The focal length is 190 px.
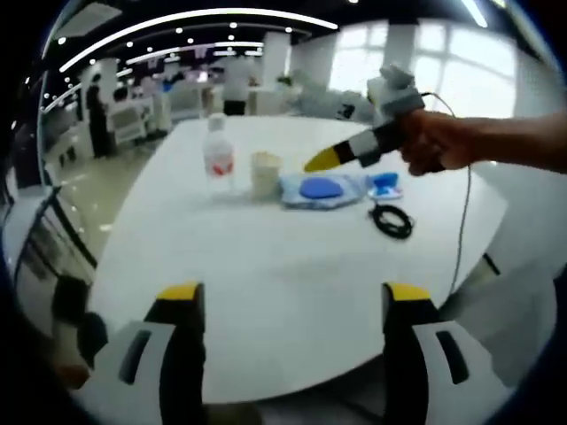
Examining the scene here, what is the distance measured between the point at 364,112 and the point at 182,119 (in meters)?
2.343

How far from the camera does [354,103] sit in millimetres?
2476

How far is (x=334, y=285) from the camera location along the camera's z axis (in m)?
0.256

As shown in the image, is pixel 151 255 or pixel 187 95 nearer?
pixel 151 255

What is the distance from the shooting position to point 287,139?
72.0 cm

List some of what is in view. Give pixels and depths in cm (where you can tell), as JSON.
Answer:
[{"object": "coiled black cable", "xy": [392, 220]}, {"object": "broad white table", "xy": [265, 257], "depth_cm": 28.4}]

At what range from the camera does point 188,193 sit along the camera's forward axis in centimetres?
38.0

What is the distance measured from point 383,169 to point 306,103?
6.061 feet

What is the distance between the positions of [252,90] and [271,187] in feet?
9.604

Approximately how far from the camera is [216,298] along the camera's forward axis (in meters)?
0.217

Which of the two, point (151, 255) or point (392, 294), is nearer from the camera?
point (392, 294)

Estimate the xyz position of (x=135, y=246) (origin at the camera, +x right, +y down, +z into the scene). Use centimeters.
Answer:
(-27.7, 7.0, 24.7)

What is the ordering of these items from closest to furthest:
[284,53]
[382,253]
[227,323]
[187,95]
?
[227,323] < [382,253] < [187,95] < [284,53]

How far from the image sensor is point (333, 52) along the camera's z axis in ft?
10.859

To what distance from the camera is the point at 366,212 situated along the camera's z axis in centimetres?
40.6

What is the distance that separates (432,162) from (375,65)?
12.035ft

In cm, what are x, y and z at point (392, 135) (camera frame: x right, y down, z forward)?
(12.7, -9.0, 20.0)

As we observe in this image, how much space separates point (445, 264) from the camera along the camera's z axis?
0.295 metres
